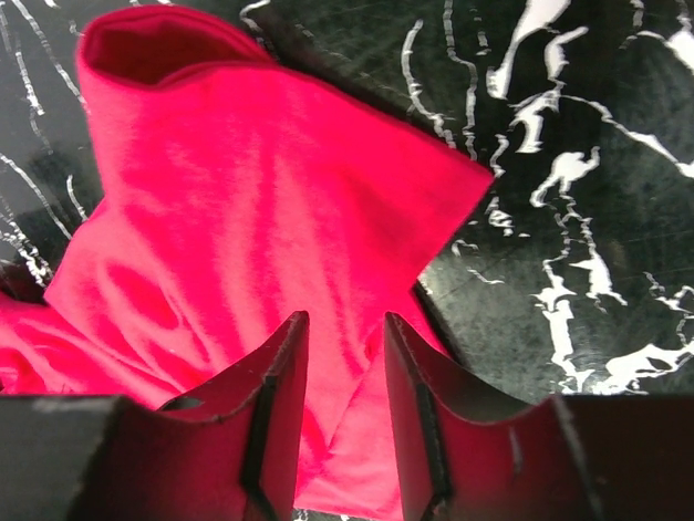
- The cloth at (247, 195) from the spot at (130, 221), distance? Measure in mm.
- Roughly 45 millimeters.
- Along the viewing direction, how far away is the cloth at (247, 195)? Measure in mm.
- Roughly 171 millimeters.
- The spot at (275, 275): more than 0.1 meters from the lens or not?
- Yes.
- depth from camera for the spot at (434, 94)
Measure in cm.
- Roughly 13.9 centimeters.
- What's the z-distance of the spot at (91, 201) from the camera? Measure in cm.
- Roughly 22.6 centimeters.
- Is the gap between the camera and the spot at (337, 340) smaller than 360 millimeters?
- Yes.
